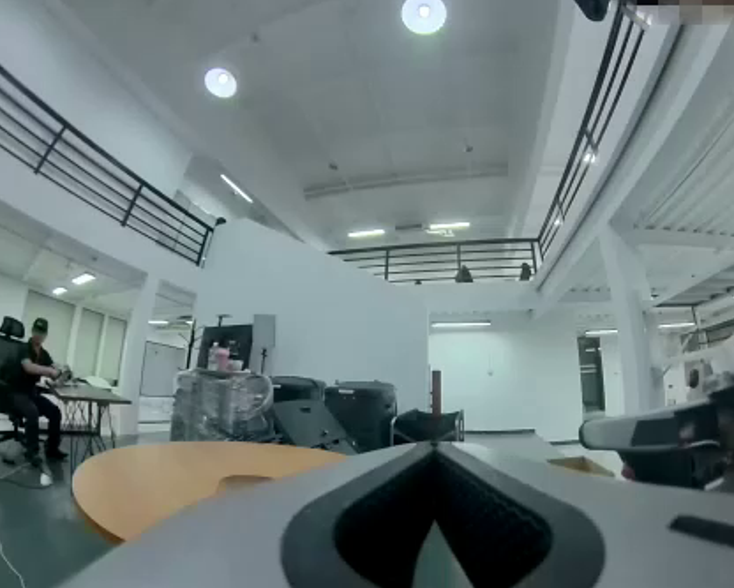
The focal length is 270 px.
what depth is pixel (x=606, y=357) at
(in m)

4.40m

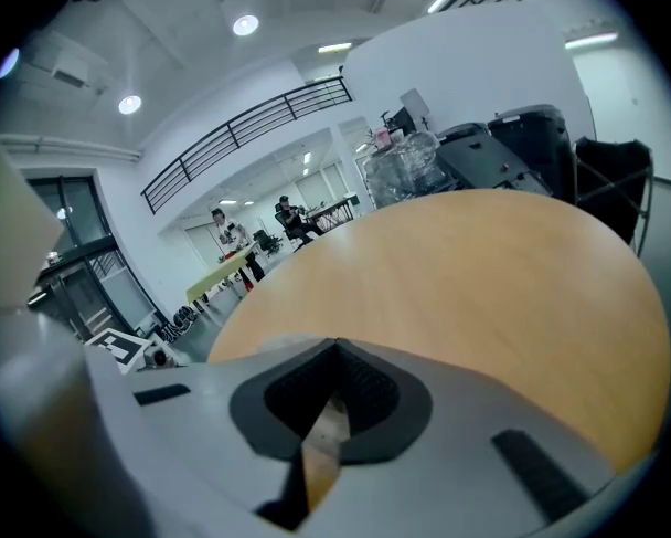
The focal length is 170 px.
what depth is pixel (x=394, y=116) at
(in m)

1.92m

